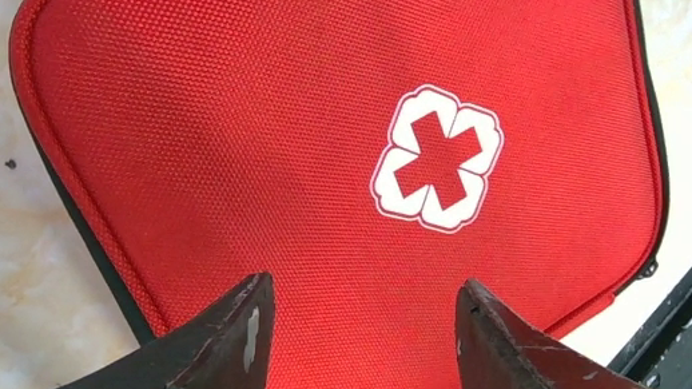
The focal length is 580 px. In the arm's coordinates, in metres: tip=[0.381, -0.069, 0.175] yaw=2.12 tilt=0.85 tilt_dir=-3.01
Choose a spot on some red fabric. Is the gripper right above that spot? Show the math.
Red fabric: pixel (230, 42)
Spot straight below the gripper: (282, 253)
Offset right in the picture ≈ -0.019 m
Offset up in the picture ≈ 0.073 m
Picture right, in the arm's axes = (cos(yaw), sin(yaw)) = (cos(2.12), sin(2.12)) = (-0.522, 0.853)
Picture up, in the arm's axes = (-sin(yaw), cos(yaw)) = (-0.853, -0.522)
Move = offset right * picture right + offset up * picture up = -0.019 * (-0.522, 0.853) + 0.073 * (-0.853, -0.522) = (-0.052, -0.054) m
Goal = tip + move = (0.381, -0.069) + (-0.052, -0.054) = (0.329, -0.123) m
Length of the move = sqrt((-0.052)^2 + (-0.054)^2) = 0.075 m
Lined up (within 0.02 m)? 0.075 >= 0.02, so no
